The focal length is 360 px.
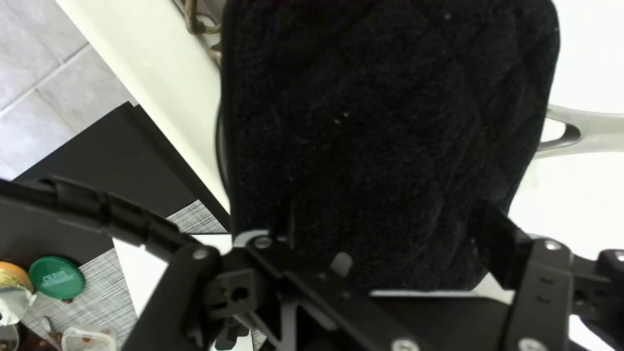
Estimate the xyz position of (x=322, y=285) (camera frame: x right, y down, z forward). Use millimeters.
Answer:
(2, 27, 90)

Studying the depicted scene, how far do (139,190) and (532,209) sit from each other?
522 mm

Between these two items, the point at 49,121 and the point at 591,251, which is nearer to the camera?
the point at 591,251

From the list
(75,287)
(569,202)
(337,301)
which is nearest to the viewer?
(337,301)

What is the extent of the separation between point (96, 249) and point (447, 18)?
630mm

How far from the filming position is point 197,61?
300 mm

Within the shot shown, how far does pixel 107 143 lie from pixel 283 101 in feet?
1.501

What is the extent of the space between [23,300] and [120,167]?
0.287 metres

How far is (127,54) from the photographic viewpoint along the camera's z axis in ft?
0.976

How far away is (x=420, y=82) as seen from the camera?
0.156 metres

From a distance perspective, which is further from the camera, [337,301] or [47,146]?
[47,146]

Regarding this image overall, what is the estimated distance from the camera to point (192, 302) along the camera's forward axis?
9.1 cm

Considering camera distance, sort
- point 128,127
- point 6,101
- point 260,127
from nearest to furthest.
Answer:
point 260,127, point 128,127, point 6,101

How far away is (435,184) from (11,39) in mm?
1447

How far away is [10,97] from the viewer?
3.941 ft

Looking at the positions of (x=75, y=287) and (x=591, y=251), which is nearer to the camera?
(x=591, y=251)

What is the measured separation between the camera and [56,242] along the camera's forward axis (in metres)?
0.581

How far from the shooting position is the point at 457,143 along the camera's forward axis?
0.580 ft

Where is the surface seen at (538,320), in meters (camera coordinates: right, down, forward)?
(0.048, 0.031, 0.077)

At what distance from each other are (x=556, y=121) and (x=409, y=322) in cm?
17.3

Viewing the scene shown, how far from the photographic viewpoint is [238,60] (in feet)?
0.442

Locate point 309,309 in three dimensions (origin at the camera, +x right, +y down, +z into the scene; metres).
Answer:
(-0.001, 0.032, 0.087)

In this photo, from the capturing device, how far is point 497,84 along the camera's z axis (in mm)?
171
